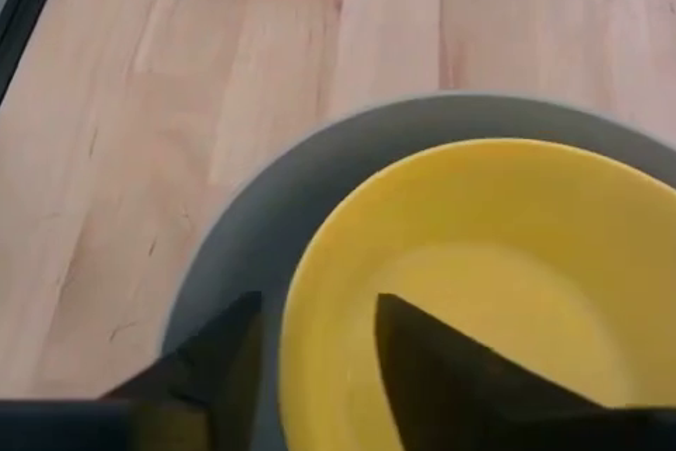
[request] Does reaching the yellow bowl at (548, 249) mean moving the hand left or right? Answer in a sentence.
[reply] Compared with the jaws, the yellow bowl at (548, 249) is off to the right.
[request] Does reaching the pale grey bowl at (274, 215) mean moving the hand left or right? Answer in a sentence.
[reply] Compared with the jaws, the pale grey bowl at (274, 215) is off to the left.
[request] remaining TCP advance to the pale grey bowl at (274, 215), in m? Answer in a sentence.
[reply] Ignoring sideways offset, the pale grey bowl at (274, 215) is ahead of the fingertips along the gripper's axis by 0.017 metres.
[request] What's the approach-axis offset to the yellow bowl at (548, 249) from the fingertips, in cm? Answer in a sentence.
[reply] Measured along the approach axis, the fingertips are short of the yellow bowl at (548, 249) by 1.3 centimetres.
